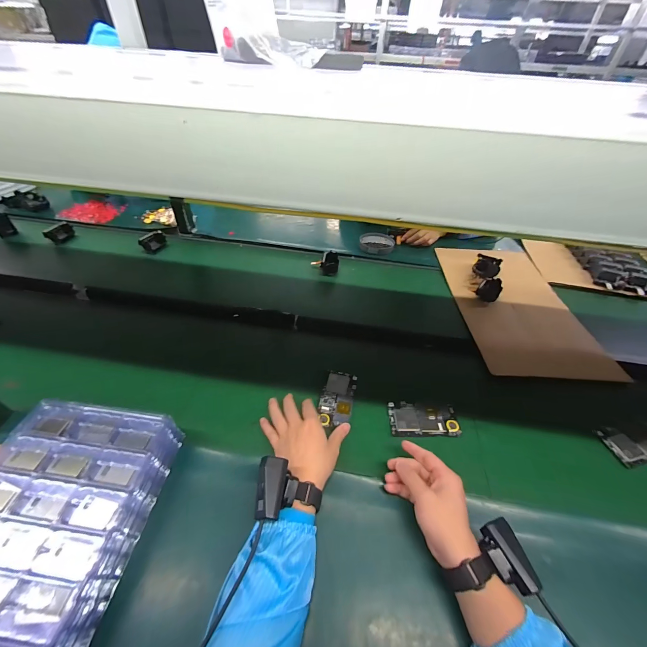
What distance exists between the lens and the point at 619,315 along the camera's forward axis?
855 mm

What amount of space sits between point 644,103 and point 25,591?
0.849 meters

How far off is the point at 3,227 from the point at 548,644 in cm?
151.2

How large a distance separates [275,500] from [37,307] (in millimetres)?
738

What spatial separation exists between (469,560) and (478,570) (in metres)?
0.012

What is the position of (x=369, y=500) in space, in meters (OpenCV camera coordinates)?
(0.068, 0.262, 0.437)

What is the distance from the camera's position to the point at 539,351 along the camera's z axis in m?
0.663

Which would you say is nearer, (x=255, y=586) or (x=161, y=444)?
(x=255, y=586)

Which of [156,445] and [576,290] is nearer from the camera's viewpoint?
[156,445]

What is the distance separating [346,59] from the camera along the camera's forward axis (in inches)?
19.69

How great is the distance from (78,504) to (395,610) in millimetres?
413

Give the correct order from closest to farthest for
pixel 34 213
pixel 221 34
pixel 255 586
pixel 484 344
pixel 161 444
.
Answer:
pixel 255 586
pixel 161 444
pixel 221 34
pixel 484 344
pixel 34 213

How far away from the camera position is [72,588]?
310 millimetres

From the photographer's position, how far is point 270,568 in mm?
327

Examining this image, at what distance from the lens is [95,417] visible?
444 mm

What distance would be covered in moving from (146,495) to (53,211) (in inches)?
47.47

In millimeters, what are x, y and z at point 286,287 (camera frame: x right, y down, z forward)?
(-108, -105, 852)

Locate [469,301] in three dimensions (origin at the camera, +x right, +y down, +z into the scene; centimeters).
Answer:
(40.6, -6.2, 81.6)

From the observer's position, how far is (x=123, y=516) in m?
0.362

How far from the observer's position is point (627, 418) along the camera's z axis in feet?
1.815

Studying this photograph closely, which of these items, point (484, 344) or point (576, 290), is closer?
point (484, 344)

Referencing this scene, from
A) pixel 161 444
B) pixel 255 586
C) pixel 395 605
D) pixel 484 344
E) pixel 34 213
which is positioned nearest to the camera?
pixel 255 586

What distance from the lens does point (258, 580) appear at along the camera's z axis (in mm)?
322
